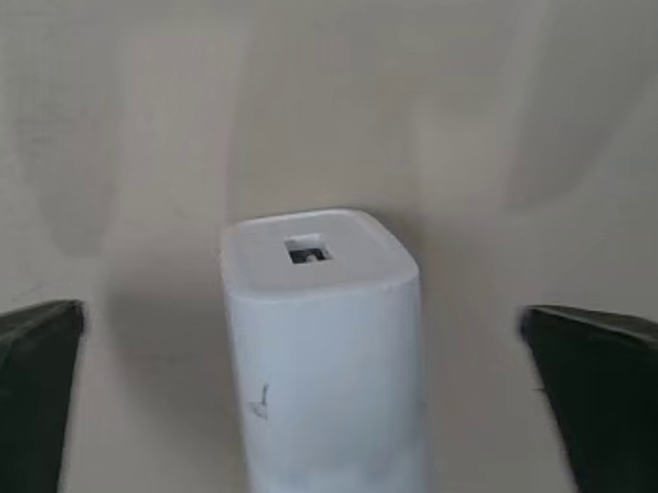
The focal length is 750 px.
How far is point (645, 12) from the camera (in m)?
0.118
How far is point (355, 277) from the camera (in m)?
0.097
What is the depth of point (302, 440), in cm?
9.6
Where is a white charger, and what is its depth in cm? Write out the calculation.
Pixel: (323, 306)
Edge pixels: (243, 435), (422, 414)
Size in the image = √((422 − 243)² + (435 − 414)²) = 180 px
Real size ≈ 2.4 cm
Distance from the camera = focal length × real size / size in the image = 750 × 2.4 / 180 = 10.0 cm
